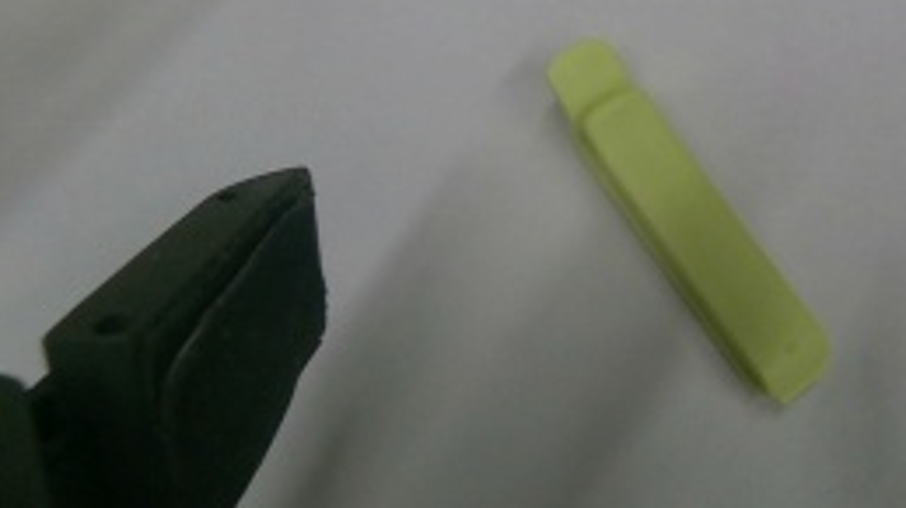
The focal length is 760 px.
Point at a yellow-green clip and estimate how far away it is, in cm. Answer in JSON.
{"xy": [683, 218], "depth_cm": 12.5}
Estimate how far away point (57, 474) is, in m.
0.061
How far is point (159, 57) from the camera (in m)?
0.133
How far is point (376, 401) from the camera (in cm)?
12.1
